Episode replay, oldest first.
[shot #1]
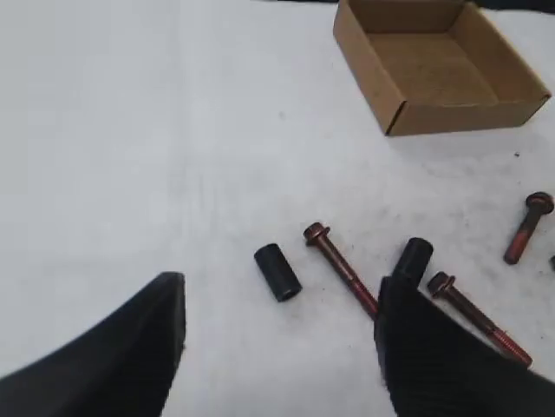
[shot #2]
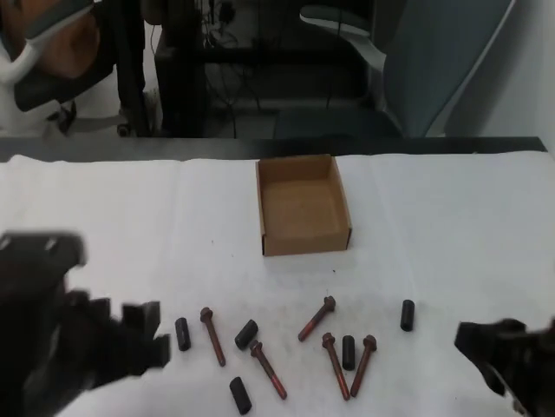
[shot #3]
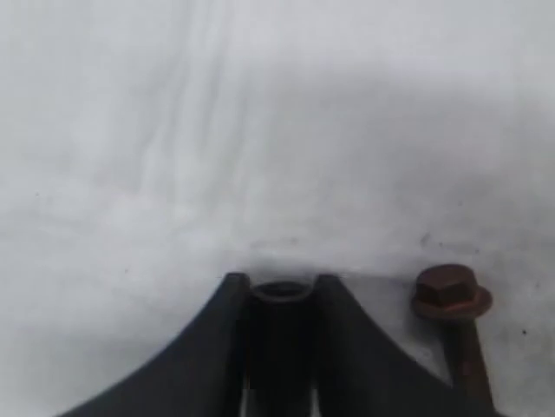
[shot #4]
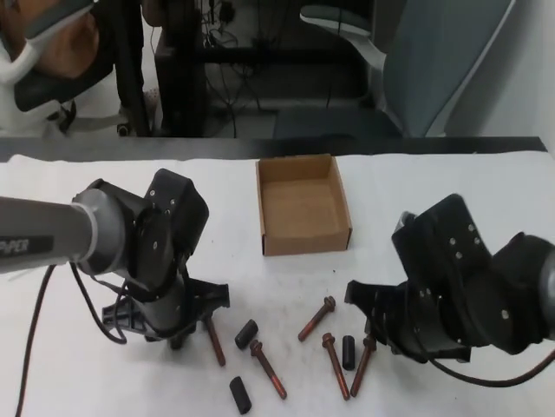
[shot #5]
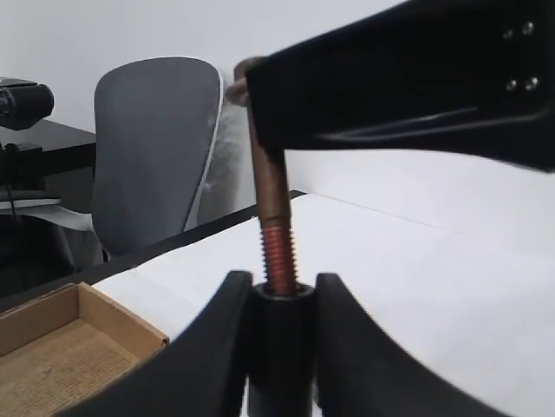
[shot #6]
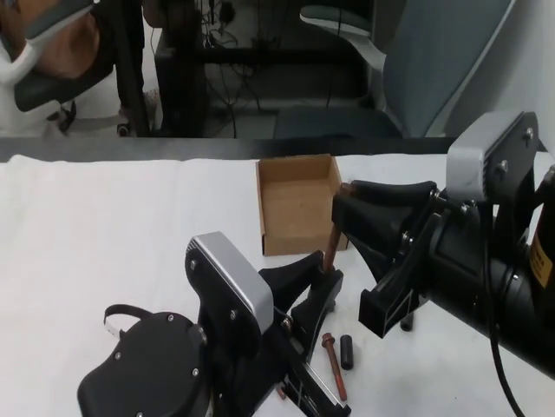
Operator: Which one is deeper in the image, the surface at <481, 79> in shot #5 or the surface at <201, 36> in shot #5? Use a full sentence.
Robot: Checking the surface at <201, 36> in shot #5 against the surface at <481, 79> in shot #5, the farther from the camera turns out to be the surface at <201, 36> in shot #5.
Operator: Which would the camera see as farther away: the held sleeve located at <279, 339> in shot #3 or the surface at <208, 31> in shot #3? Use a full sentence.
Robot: Out of the held sleeve located at <279, 339> in shot #3 and the surface at <208, 31> in shot #3, the one further from the camera is the surface at <208, 31> in shot #3.
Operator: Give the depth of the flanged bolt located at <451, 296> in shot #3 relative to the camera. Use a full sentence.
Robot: The flanged bolt located at <451, 296> in shot #3 lies at roughly 11.2 cm from the camera.
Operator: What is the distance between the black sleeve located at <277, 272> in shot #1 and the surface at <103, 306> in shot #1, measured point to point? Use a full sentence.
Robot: The black sleeve located at <277, 272> in shot #1 and the surface at <103, 306> in shot #1 are 10.4 cm apart.
